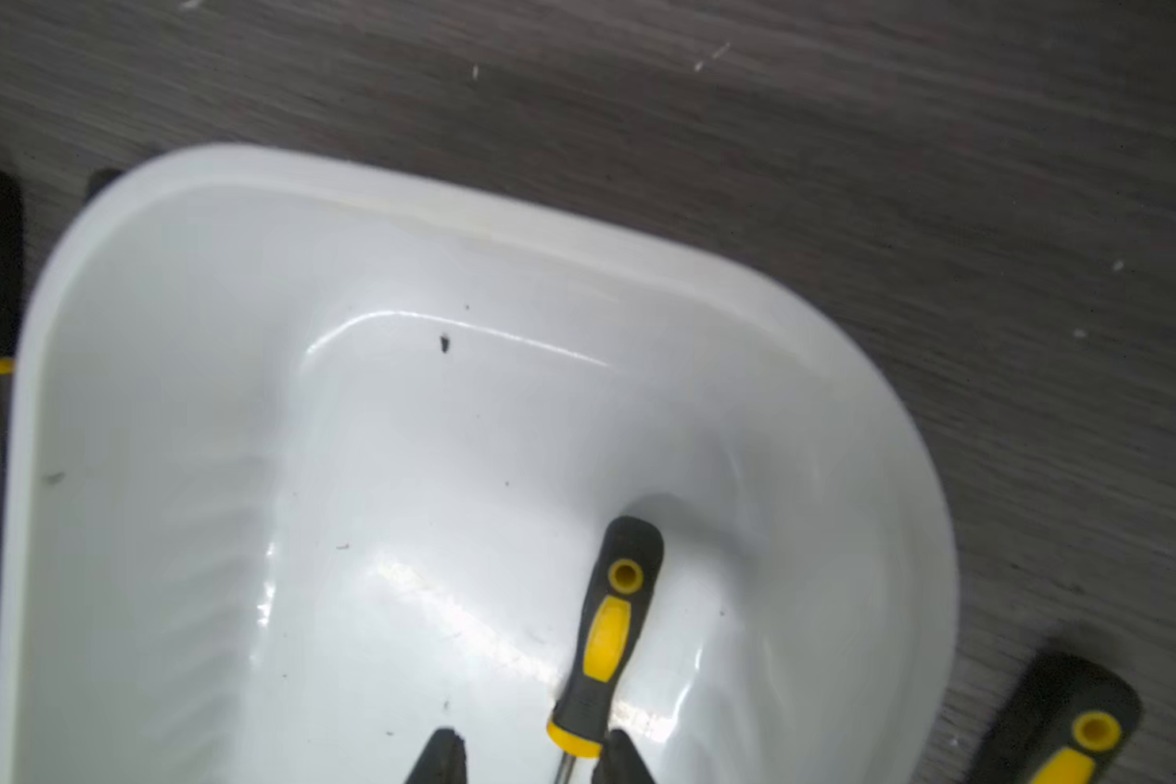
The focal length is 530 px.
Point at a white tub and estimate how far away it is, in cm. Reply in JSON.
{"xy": [311, 507], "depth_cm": 16.3}
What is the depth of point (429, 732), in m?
0.165
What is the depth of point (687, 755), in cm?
14.7
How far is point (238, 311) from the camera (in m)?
0.125
